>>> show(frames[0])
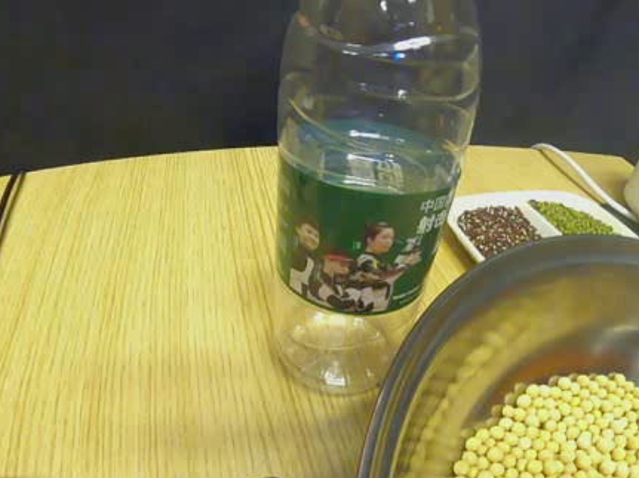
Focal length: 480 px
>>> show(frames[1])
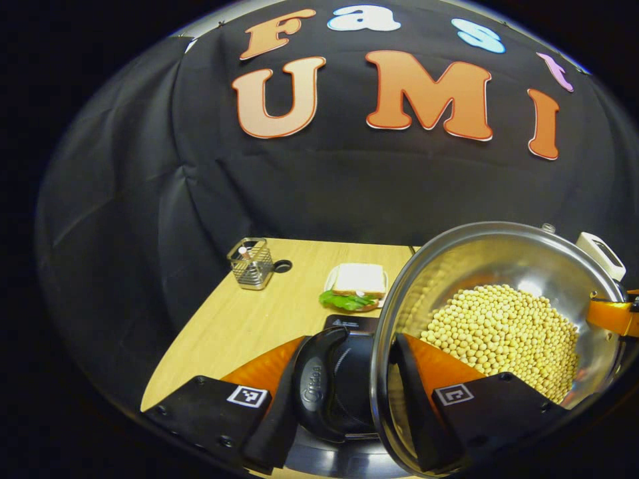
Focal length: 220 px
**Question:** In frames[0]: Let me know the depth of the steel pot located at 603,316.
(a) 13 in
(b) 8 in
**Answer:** (b)

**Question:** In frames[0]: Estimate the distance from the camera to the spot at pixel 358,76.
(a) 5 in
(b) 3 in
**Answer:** (a)

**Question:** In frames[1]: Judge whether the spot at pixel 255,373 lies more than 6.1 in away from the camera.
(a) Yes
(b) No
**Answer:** (b)

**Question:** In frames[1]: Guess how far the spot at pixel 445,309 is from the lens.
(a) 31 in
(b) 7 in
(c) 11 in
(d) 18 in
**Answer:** (b)

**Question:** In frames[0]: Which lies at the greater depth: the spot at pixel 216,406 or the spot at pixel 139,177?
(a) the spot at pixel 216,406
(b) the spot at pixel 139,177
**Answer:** (b)

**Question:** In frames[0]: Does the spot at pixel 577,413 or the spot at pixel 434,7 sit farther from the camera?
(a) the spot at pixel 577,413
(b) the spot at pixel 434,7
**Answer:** (a)

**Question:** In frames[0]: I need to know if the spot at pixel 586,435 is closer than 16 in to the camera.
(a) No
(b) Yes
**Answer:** (b)

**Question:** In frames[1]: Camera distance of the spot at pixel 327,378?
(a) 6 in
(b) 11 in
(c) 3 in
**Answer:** (c)

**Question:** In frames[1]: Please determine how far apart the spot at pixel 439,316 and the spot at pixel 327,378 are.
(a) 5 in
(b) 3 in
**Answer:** (a)

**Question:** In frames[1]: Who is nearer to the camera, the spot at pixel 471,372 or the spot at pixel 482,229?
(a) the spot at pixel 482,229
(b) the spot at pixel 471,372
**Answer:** (b)

